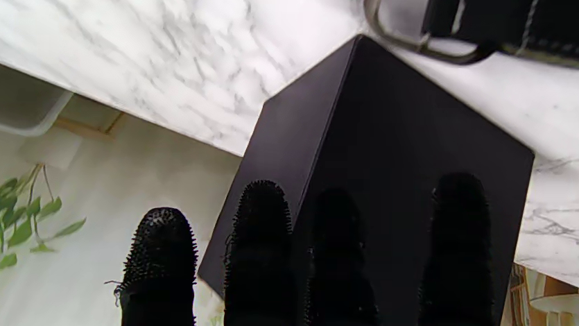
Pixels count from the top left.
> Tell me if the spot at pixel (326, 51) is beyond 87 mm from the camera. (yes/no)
yes
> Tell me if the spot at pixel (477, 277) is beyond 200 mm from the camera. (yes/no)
no
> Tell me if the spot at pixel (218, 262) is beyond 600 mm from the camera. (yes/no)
no
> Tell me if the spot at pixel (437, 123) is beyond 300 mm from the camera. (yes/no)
no
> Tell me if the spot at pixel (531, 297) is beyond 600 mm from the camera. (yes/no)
yes
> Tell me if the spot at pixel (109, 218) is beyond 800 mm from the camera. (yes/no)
no
